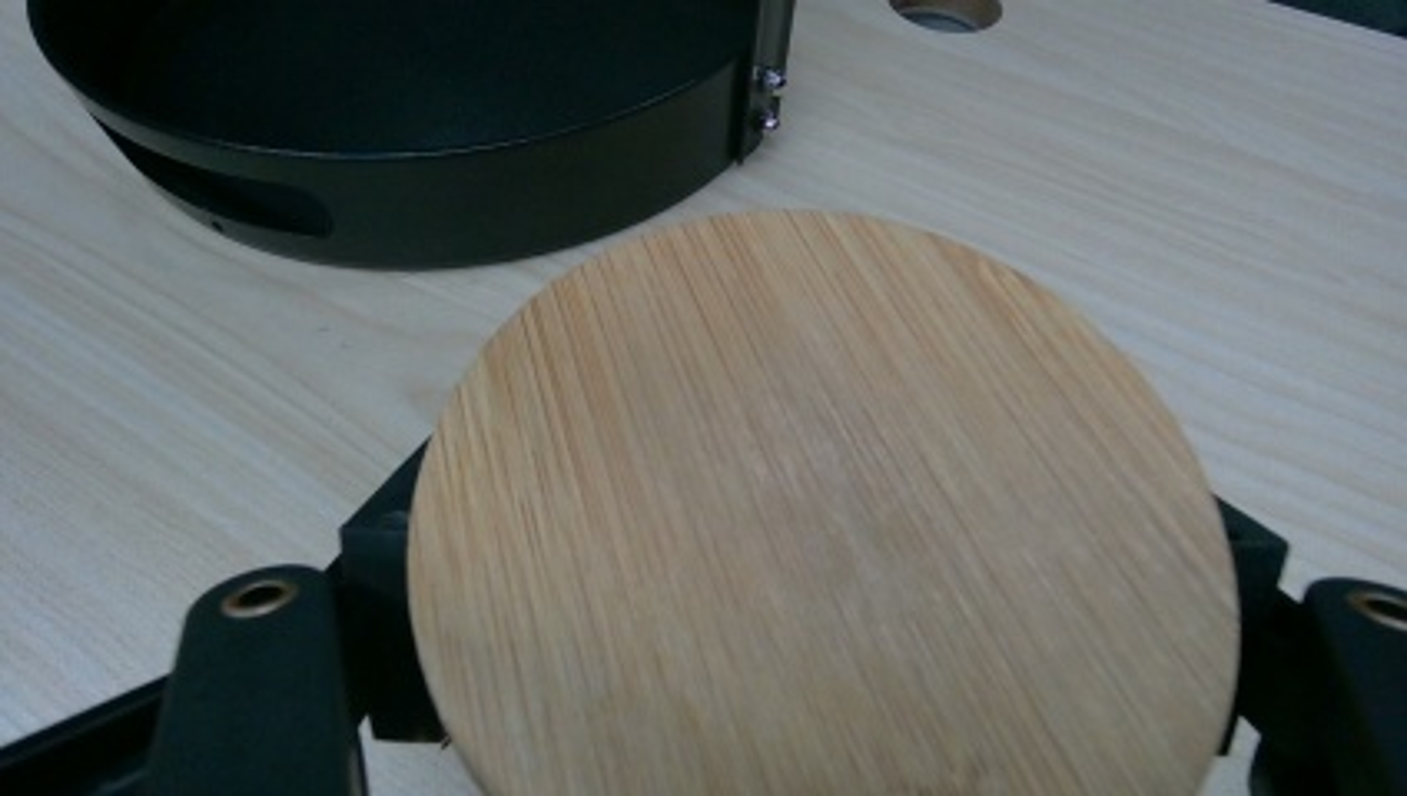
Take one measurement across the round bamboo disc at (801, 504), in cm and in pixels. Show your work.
Real size: about 7.7 cm
Edge pixels: (416, 504), (1216, 504)
Size in the image = 1216 - 416 = 800 px
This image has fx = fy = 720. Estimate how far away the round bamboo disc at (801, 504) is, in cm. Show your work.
Distance = focal length * real size / size in the image = 720 * 7.7 / 800 = 6.9 cm
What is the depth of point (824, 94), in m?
0.271
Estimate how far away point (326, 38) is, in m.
0.278
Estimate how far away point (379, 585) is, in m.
0.074
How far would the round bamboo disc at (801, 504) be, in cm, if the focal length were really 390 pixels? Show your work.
Distance = focal length * real size / size in the image = 390 * 7.7 / 800 = 3.8 cm
